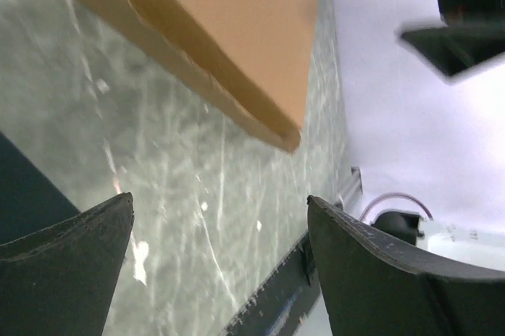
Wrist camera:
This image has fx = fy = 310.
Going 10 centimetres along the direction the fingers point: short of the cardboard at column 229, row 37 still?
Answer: Yes
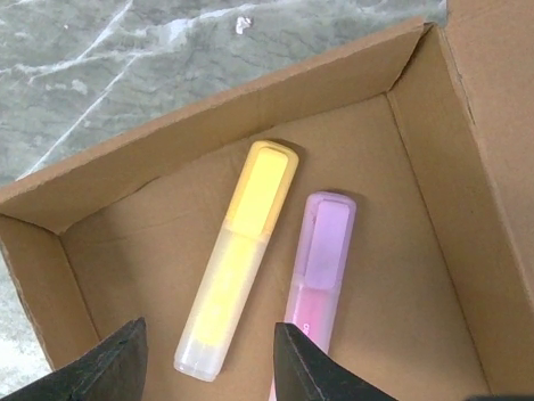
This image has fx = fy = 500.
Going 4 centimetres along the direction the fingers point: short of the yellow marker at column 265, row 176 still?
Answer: Yes
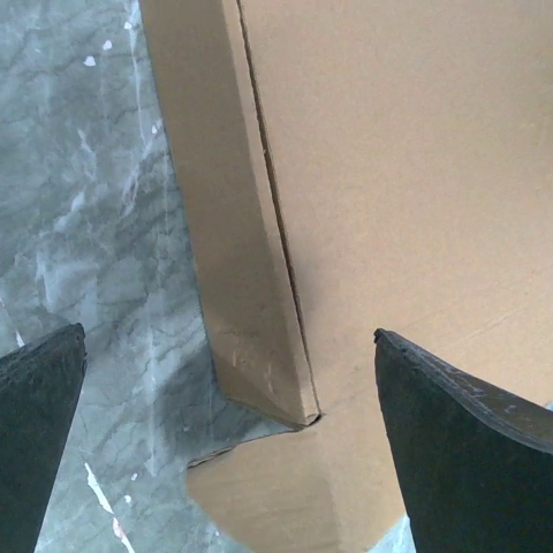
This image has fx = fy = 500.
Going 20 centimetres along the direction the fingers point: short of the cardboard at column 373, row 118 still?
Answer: No
